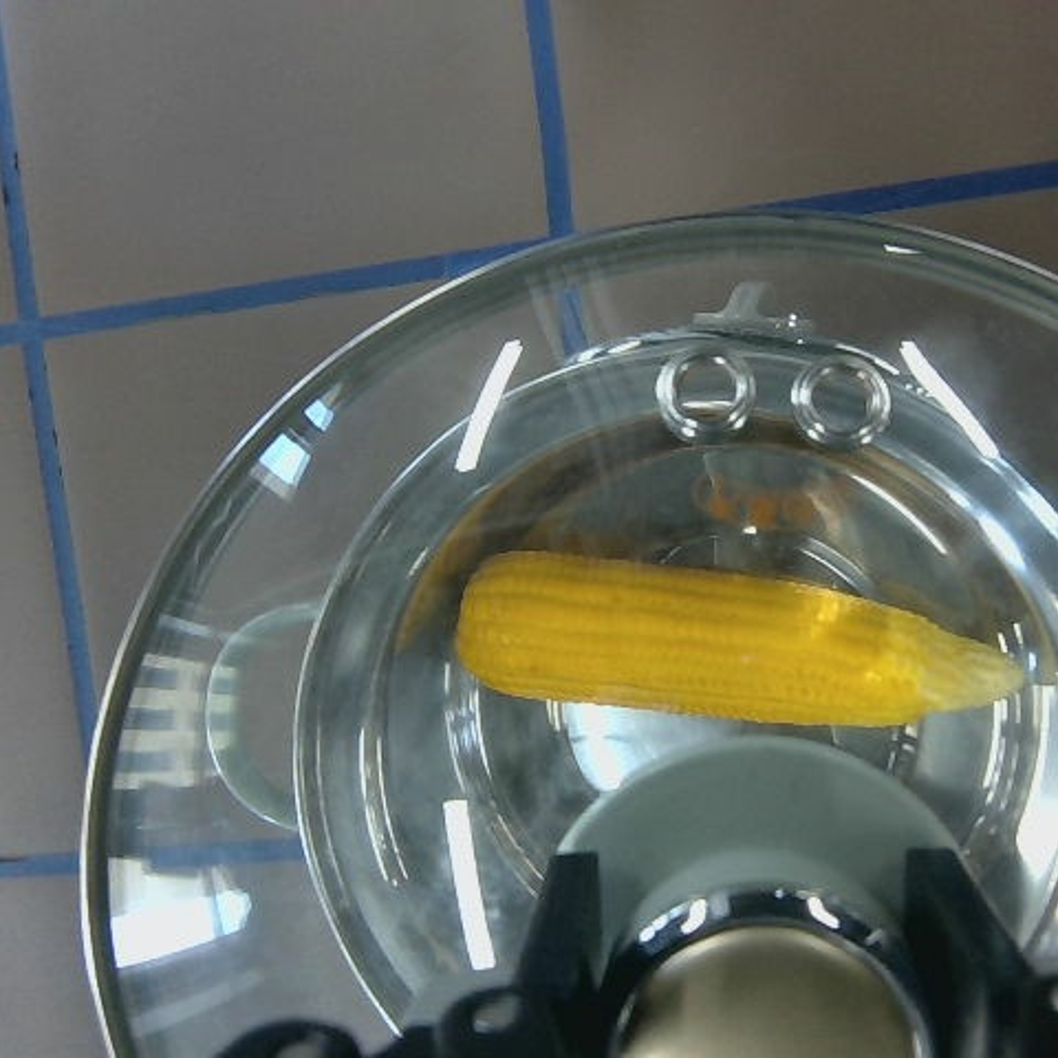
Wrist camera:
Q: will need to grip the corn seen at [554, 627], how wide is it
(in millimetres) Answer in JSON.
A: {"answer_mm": 35}
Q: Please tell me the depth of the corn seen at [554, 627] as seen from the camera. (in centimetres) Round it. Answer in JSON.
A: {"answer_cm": 24}
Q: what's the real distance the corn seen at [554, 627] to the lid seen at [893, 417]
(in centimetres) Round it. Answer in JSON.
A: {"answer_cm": 9}
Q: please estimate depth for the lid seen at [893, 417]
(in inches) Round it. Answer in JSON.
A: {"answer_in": 9}
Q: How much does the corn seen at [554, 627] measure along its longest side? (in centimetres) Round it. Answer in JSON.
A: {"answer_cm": 14}
